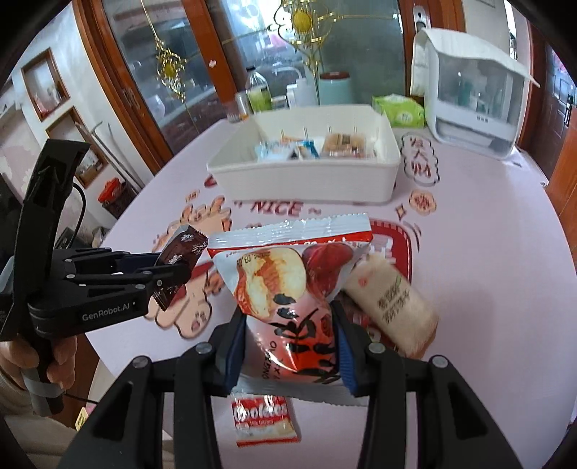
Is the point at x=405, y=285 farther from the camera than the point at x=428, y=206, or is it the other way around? point at x=428, y=206
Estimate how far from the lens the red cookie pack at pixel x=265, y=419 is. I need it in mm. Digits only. 179
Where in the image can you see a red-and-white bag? x=288, y=289
